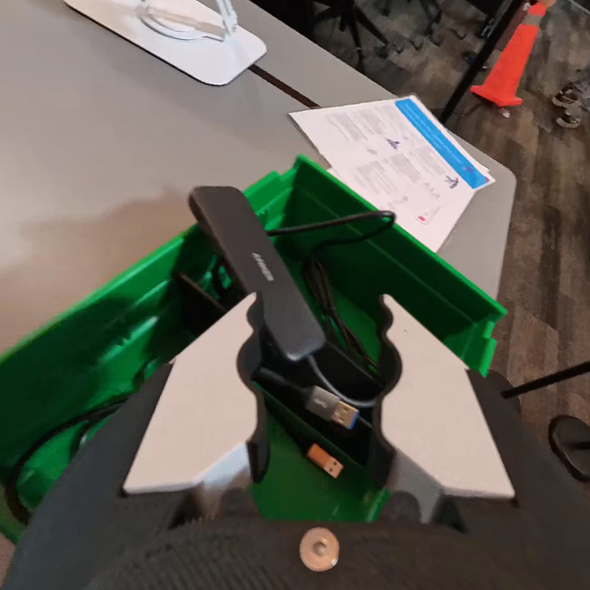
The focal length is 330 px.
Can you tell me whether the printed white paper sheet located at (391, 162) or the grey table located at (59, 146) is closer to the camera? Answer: grey table
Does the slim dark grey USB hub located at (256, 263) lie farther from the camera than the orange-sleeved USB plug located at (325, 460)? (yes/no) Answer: No
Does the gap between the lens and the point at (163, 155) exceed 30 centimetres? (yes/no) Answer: Yes
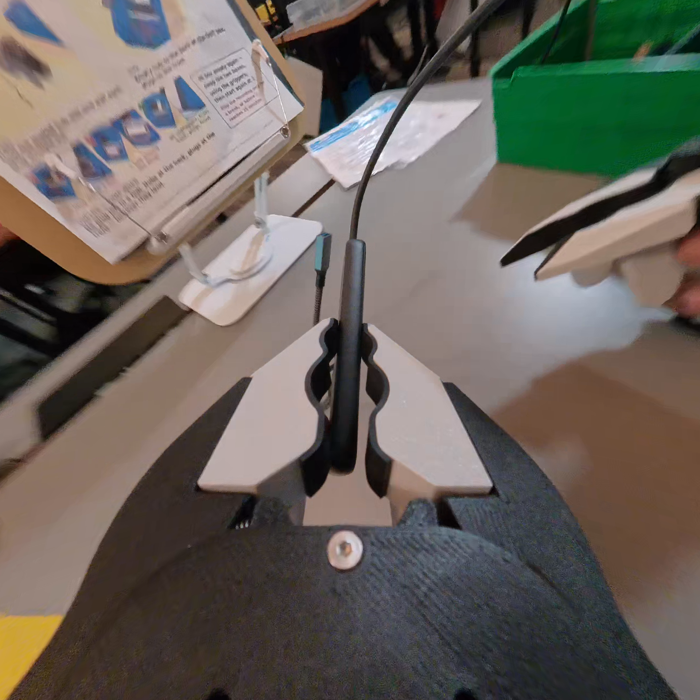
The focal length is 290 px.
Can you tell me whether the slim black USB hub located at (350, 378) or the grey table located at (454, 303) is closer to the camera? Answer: slim black USB hub
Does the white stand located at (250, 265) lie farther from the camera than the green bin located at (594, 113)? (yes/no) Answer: Yes
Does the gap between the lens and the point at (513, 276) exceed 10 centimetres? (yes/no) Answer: Yes
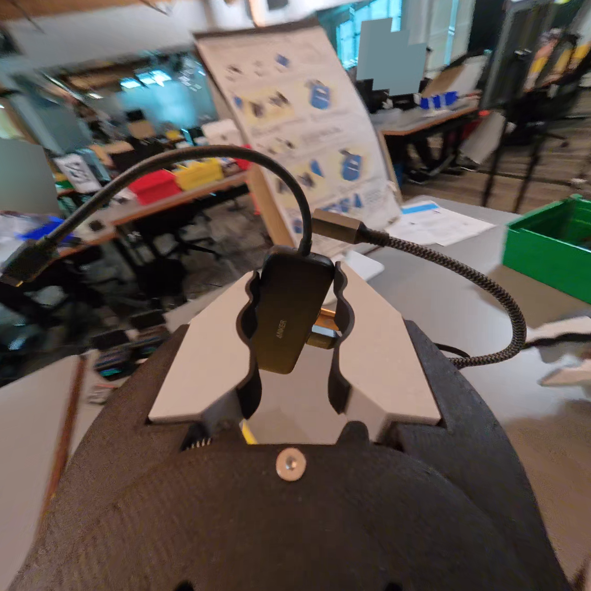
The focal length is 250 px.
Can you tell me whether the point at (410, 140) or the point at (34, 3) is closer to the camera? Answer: point at (410, 140)
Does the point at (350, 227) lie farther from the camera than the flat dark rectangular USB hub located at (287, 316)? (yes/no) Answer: No
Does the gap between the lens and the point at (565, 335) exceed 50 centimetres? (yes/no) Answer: No
